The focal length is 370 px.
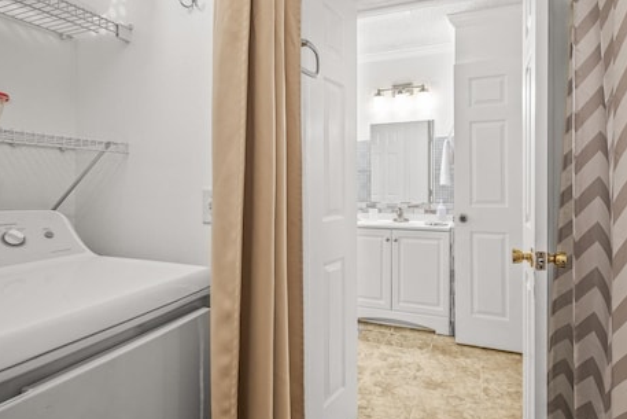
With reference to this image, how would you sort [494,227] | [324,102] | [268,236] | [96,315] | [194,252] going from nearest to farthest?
1. [96,315]
2. [268,236]
3. [194,252]
4. [324,102]
5. [494,227]

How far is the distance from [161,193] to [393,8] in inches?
62.6

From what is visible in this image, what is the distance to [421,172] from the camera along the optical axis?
3.72m

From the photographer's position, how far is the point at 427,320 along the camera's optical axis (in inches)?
125

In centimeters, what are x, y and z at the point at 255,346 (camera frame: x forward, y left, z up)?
(108, 15, -38)

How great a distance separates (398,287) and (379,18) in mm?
2348

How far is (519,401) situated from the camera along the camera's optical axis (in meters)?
2.11

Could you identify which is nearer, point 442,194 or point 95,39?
point 95,39

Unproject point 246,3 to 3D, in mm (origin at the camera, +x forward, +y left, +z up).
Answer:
(986, 179, 559)

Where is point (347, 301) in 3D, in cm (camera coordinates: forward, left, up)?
(188, -18, -45)

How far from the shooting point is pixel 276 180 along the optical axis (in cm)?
113

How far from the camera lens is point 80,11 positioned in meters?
1.25

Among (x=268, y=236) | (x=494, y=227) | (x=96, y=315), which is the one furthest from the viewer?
(x=494, y=227)

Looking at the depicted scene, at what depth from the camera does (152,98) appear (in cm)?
138

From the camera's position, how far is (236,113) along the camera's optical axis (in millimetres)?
1005

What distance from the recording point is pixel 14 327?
2.20ft

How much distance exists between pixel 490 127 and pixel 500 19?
789 millimetres

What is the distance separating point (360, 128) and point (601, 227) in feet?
9.73

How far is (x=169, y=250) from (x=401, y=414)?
1.53 meters

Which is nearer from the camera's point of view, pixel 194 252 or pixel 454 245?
pixel 194 252

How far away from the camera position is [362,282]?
3.43 meters

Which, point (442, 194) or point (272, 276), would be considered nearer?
point (272, 276)

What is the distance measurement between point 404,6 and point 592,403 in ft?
6.64
